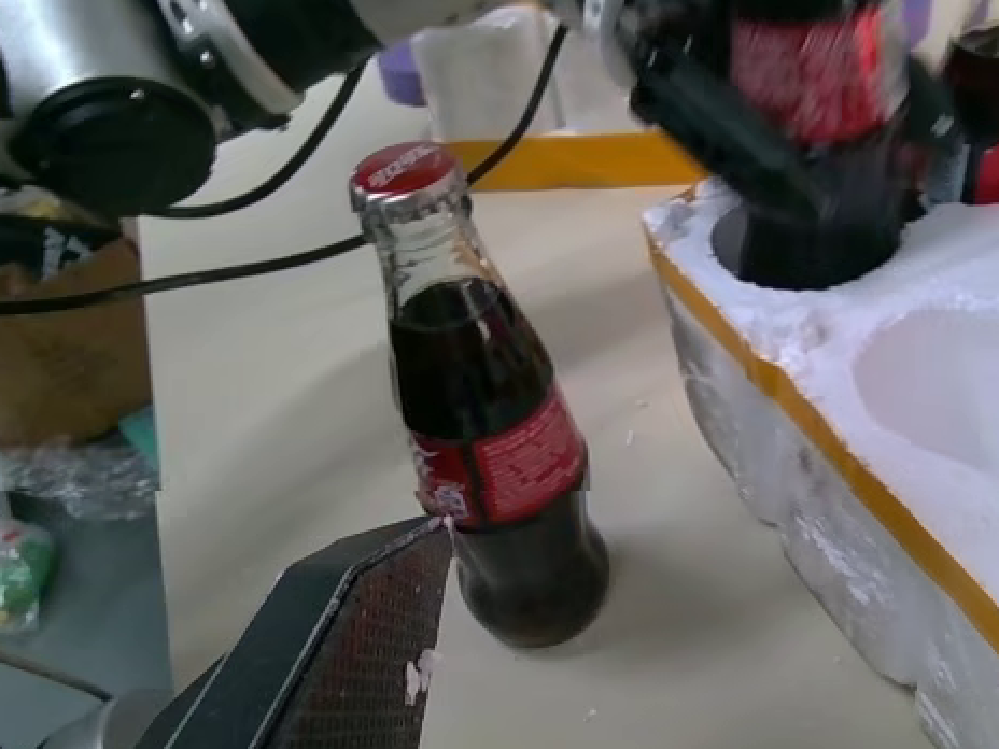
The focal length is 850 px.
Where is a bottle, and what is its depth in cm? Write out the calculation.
Pixel: (498, 446)
Edge pixels: (405, 423), (551, 364)
Size in the image = sqrt((551 - 405)^2 + (423 - 364)^2) = 157 px
True size: about 4.5 cm
Depth = focal length * true size / size in the image = 850 * 4.5 / 157 = 24.4 cm
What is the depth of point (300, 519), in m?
0.376
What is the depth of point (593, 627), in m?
0.316
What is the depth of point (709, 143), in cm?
25.0
